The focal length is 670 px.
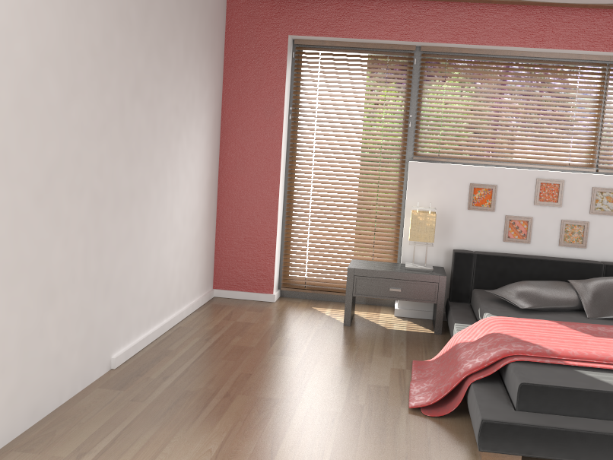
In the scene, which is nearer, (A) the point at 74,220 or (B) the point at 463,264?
(A) the point at 74,220

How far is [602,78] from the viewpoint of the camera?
200 inches

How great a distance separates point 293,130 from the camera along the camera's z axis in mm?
5491

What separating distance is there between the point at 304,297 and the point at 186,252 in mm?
1252

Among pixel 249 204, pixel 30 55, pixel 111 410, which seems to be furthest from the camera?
pixel 249 204

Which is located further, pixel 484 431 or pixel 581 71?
pixel 581 71

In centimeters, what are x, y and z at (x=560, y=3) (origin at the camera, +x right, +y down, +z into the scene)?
(176, -157, 461)

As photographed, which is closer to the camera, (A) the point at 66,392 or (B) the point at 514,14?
(A) the point at 66,392

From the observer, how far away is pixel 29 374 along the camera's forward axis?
2.85 meters

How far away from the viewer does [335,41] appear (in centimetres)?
531

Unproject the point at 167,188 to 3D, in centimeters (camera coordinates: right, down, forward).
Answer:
(-87, -26, 430)

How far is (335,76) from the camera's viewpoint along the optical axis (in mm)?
5377

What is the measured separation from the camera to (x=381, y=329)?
4.79m

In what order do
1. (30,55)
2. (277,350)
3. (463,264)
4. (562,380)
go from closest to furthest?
(30,55), (562,380), (277,350), (463,264)

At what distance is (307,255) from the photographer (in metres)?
5.62

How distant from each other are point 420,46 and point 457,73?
356 millimetres

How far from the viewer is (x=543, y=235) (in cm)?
499

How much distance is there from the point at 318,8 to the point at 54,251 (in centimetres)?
306

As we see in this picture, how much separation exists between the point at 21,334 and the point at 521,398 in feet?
6.85

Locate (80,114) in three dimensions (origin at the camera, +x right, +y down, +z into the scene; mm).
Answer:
(-1021, -524, 3106)

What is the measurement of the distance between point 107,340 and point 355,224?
245cm

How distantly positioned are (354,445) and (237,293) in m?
2.74

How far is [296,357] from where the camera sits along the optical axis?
13.2 ft
